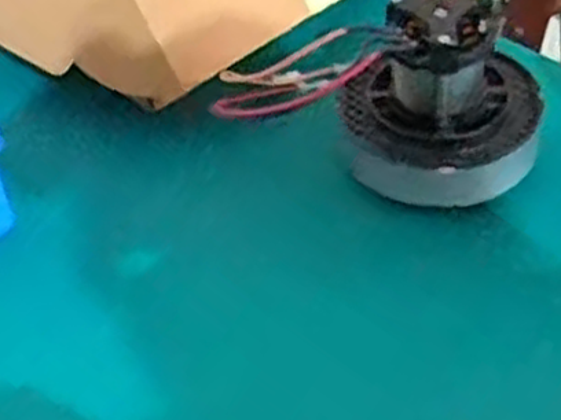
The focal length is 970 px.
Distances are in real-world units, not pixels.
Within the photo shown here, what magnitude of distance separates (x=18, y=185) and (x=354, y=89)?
0.721ft

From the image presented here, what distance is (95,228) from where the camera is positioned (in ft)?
1.990

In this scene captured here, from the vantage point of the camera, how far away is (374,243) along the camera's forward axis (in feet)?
1.917

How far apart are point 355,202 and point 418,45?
103 millimetres

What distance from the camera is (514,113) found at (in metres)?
0.591

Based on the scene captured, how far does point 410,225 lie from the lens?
0.580 m

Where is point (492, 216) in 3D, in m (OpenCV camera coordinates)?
(0.127, 0.004, 0.578)

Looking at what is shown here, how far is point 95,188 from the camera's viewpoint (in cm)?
62.0

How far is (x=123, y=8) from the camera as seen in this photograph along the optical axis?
2.048ft

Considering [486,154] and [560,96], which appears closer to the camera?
[486,154]

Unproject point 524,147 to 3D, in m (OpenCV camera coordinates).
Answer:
(0.147, -0.038, 0.579)

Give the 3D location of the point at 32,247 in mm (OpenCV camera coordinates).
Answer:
(-150, 23, 600)

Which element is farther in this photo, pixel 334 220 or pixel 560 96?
pixel 560 96

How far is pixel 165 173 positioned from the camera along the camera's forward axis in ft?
2.041

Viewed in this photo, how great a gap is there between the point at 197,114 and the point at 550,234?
23.6 centimetres

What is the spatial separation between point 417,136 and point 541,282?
4.44 inches

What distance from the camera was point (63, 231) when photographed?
1.986 ft

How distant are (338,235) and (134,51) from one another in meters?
0.181

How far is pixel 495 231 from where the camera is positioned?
0.573m

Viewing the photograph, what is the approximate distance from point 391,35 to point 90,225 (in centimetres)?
21.8

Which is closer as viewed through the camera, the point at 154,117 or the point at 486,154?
the point at 486,154
